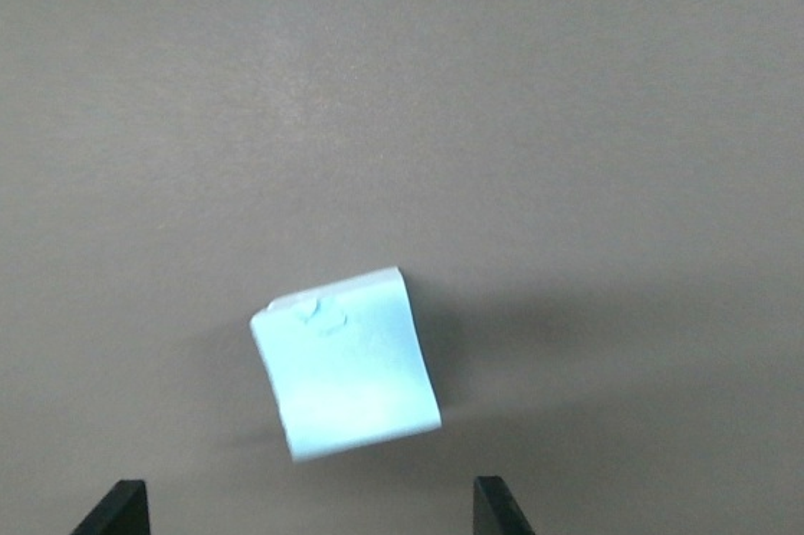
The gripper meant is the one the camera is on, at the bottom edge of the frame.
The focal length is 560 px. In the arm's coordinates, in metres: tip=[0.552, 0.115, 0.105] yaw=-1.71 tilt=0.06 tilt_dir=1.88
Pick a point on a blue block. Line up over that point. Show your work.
Blue block: at (347, 361)
Spot straight below the gripper: (329, 447)
Gap right in the picture ≈ 0.007 m
Gap up in the picture ≈ 0.034 m
Picture right, in the arm's axes = (cos(yaw), sin(yaw)) = (cos(-1.71), sin(-1.71)) = (-0.139, -0.990)
Picture up, in the arm's axes = (-sin(yaw), cos(yaw)) = (0.990, -0.139)
Move = gap right * picture right + gap up * picture up = 0.007 * (-0.139, -0.990) + 0.034 * (0.990, -0.139) = (0.033, -0.012) m
Target = tip + move = (0.552, 0.115) + (0.033, -0.012) = (0.585, 0.103) m
Distance to move = sqrt(0.033^2 + (-0.012)^2) = 0.035 m
Lined up already (within 0.02 m)? 0.035 >= 0.02, so no
